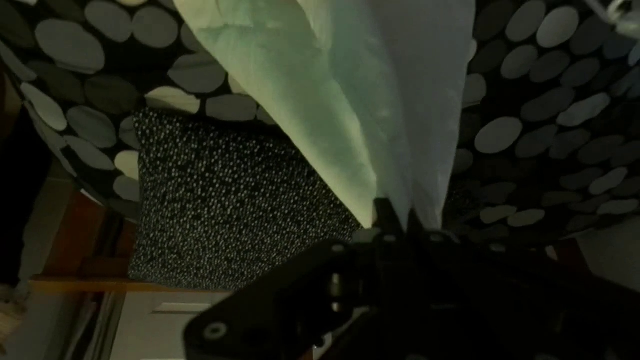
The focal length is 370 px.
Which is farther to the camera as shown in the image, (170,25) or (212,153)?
(212,153)

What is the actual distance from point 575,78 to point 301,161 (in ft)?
1.567

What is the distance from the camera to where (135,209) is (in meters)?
0.797

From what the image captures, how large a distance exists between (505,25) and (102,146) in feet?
2.221

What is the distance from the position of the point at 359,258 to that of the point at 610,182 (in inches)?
41.49

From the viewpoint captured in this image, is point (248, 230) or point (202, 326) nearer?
point (202, 326)

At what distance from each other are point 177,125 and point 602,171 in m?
0.932

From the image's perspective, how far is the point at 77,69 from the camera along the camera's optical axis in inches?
20.22

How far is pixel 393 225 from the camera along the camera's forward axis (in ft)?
0.457

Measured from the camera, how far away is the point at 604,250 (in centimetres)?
124.7

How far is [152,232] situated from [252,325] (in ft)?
2.206

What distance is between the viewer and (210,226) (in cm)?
66.8

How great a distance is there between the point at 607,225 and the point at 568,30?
0.860 meters

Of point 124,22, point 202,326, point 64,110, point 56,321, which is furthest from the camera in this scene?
point 56,321

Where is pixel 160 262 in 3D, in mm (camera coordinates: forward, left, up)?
(727, 321, -160)

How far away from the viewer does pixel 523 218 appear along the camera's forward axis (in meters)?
1.034

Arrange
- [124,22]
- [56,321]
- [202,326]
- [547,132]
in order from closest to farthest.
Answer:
[202,326] → [124,22] → [547,132] → [56,321]

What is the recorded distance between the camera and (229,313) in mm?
91

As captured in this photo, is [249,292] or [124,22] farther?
[124,22]

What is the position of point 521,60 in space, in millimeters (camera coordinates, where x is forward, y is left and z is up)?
(571, -309, 189)

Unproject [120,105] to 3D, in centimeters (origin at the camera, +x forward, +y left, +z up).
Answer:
(57.4, 31.7, 12.0)

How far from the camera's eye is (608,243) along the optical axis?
1233 mm

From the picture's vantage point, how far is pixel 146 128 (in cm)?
59.1
